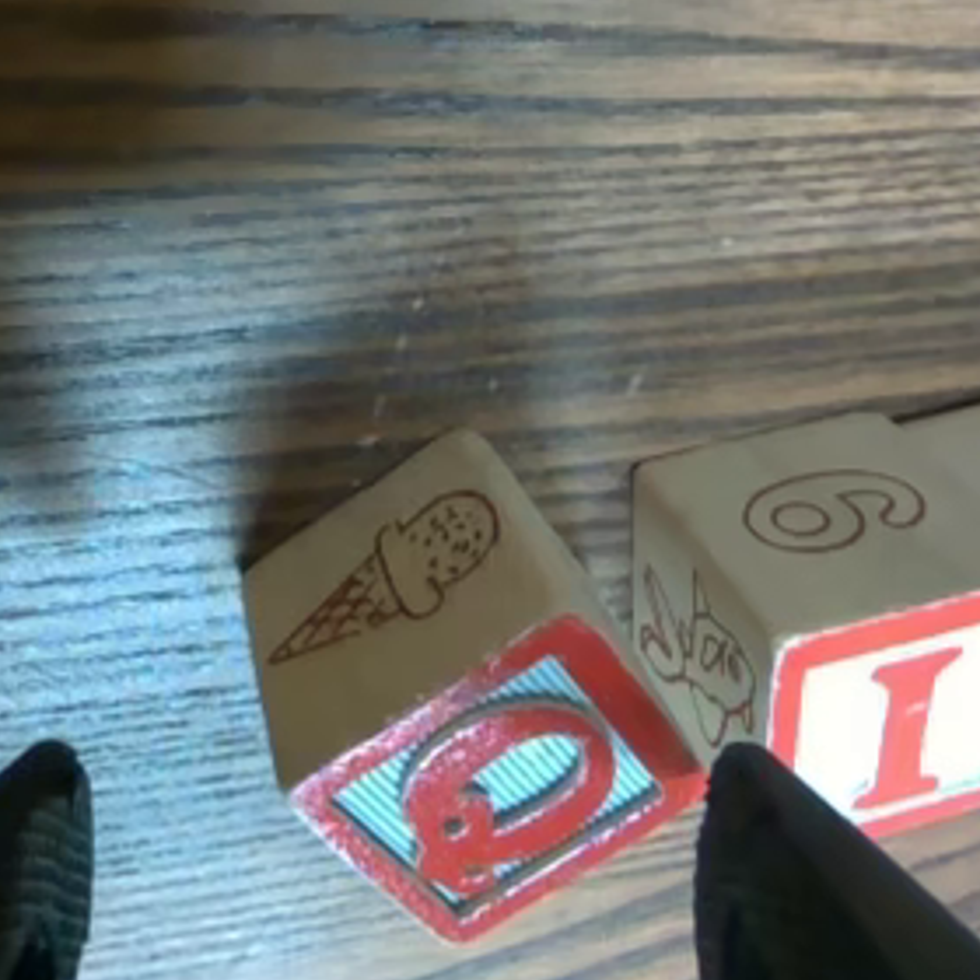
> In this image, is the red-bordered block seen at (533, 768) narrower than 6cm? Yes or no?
Yes.
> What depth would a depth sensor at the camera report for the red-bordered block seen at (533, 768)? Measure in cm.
9.9cm.
